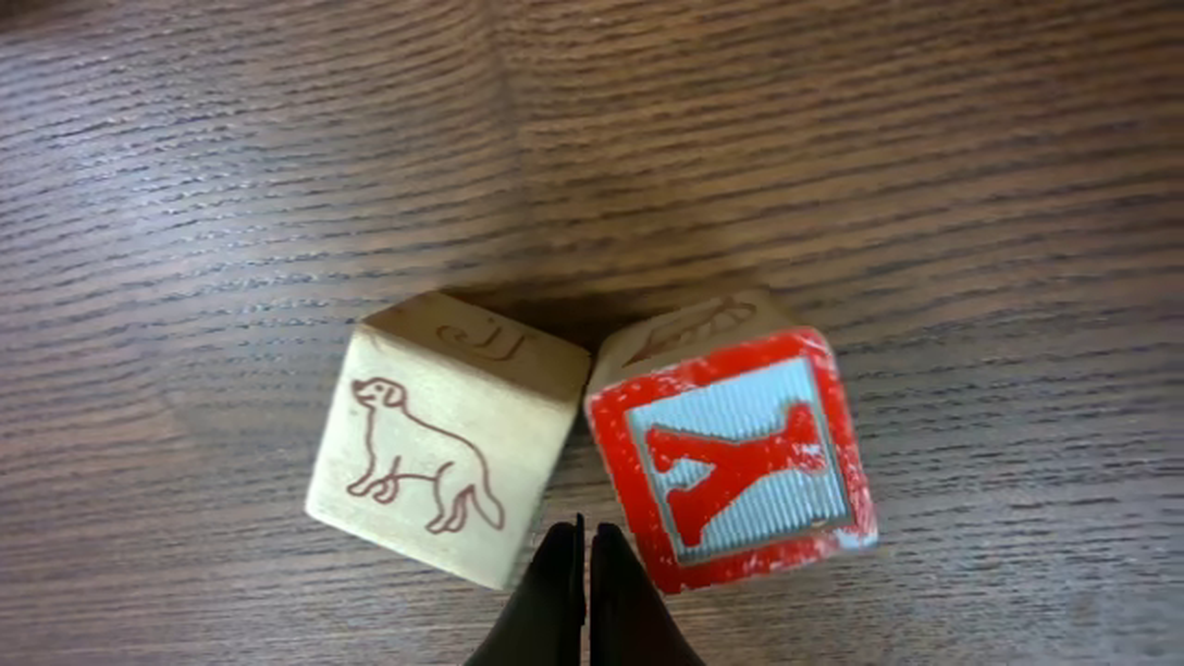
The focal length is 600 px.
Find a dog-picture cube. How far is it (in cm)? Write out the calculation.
Location: (454, 407)
Opposite edges: (335, 389), (550, 473)
Span in the image = √((550 - 335)² + (473 - 389)²) = 231 px
Actual span ≈ 3.0 cm
Distance = focal length × actual span / span in the image = 600 × 3.0 / 231 = 7.8 cm
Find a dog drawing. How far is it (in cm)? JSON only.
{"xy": [400, 435], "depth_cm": 7.7}
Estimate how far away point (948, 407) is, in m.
0.10
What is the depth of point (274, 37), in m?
0.10
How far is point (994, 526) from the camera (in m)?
0.10
